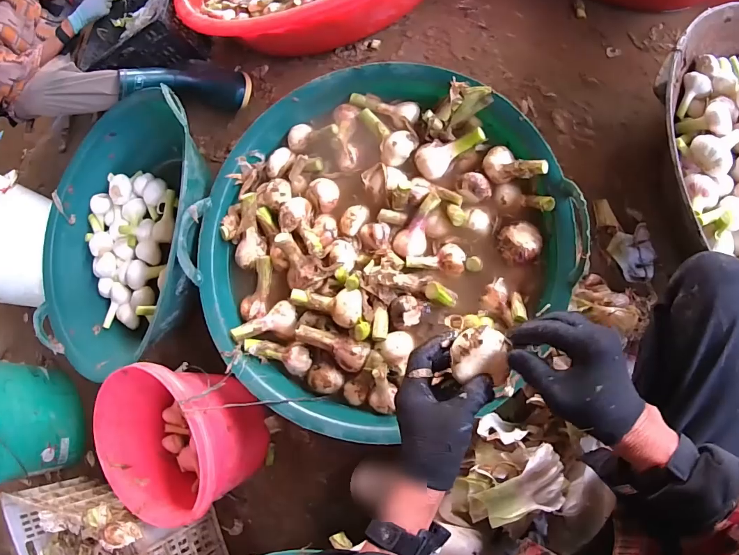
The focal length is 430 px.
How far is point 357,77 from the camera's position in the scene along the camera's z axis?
623 mm

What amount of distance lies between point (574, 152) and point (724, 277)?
434mm

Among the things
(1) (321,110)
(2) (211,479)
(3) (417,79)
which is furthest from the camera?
(1) (321,110)

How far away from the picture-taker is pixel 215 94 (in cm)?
81.4

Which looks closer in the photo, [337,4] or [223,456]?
[223,456]

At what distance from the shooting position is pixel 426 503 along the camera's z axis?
31.4 cm

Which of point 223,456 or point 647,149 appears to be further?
point 647,149

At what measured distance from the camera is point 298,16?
2.133ft

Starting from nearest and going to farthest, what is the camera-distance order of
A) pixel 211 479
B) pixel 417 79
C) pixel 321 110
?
pixel 211 479 → pixel 417 79 → pixel 321 110

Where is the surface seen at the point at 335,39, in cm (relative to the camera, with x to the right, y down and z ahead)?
(-9.0, -47.8, 77.5)

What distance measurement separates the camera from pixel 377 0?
2.231 ft

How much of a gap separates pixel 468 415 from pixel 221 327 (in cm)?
42.1

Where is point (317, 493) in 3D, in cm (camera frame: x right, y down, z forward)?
(-11.1, 39.5, 72.1)

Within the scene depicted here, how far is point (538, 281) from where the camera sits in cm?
54.0

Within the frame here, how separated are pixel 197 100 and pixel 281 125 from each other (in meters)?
0.349

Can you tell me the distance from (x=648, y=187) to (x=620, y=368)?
1.743 ft

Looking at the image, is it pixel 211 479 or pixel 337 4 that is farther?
pixel 337 4

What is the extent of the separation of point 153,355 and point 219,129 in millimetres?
523

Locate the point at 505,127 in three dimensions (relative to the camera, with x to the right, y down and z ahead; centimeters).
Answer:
(18.5, -21.3, 55.8)

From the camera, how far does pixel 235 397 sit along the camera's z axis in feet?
2.083

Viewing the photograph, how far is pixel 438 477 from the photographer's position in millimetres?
317

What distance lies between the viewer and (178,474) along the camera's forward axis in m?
0.697

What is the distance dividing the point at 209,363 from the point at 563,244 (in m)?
0.741
